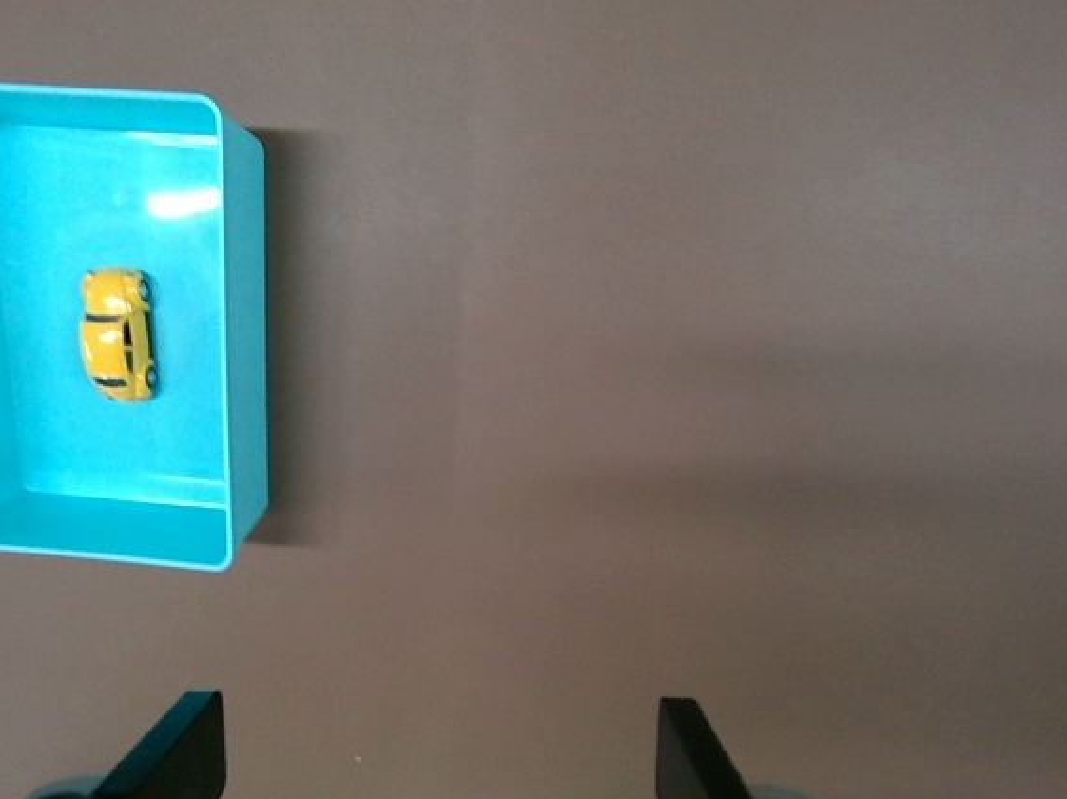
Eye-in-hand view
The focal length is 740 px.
[request] If you read the photo like a line of Hebrew text, does the car come before or after the middle?
[reply] After.
[request] When the car is dragged toward the photo's centre, which side of it trails, right or left?
[reply] Left.
[request] Could the gripper sweep through the whole right half of the photo and hit the bin at 250,339?
[reply] No.
